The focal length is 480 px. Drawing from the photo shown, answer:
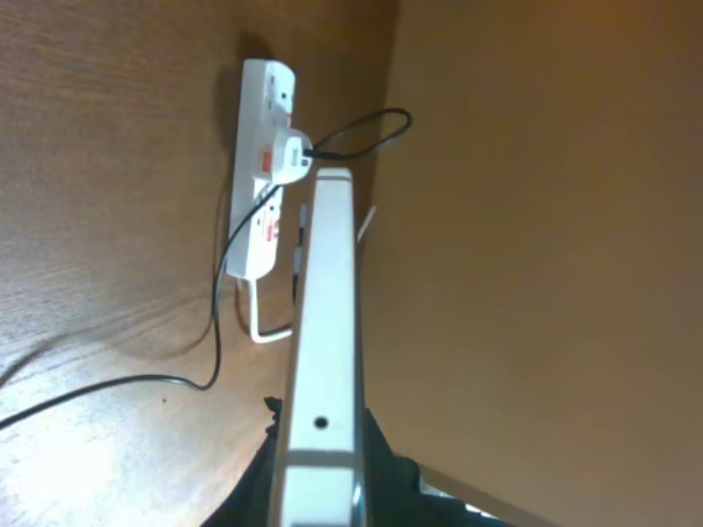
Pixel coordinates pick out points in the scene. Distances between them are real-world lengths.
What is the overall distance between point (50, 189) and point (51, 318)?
8.3 cm

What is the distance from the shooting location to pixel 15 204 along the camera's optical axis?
25.9 cm

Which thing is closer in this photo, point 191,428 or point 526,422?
point 191,428

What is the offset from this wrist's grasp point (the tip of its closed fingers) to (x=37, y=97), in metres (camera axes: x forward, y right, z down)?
(0.162, -0.171, -0.127)

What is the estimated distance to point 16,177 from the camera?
256mm

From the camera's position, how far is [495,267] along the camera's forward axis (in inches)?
29.69

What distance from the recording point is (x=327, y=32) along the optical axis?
0.550m

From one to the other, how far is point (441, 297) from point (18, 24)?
67.0cm

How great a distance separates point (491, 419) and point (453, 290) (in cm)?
22.3

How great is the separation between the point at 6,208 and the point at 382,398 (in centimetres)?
72.1

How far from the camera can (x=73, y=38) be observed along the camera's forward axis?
26.9cm

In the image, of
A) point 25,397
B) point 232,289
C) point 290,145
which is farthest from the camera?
point 232,289

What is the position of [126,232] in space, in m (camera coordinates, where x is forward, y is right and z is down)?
(0.339, -0.163, -0.023)

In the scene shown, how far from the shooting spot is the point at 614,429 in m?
0.716

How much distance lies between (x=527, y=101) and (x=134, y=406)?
65.0 cm

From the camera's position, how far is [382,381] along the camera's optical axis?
0.866 m

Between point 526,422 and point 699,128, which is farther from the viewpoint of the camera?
point 526,422

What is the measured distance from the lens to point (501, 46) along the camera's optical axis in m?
0.714

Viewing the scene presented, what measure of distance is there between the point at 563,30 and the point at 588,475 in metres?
0.665

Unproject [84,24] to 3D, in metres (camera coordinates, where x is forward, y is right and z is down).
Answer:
(0.272, -0.158, -0.141)

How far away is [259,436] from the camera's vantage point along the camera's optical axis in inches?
24.63

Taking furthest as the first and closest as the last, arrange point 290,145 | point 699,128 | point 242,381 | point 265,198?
point 699,128, point 242,381, point 265,198, point 290,145

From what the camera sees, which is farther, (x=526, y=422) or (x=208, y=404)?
(x=526, y=422)

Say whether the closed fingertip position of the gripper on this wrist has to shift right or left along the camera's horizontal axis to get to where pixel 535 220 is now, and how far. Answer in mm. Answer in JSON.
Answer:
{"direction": "right", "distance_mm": 279}

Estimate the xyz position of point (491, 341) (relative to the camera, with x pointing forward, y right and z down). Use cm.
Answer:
(77.3, 22.4, 12.6)

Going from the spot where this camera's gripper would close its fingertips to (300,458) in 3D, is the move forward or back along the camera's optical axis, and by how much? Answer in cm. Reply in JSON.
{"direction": "back", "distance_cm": 2.6}

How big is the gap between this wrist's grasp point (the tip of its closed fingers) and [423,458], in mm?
818
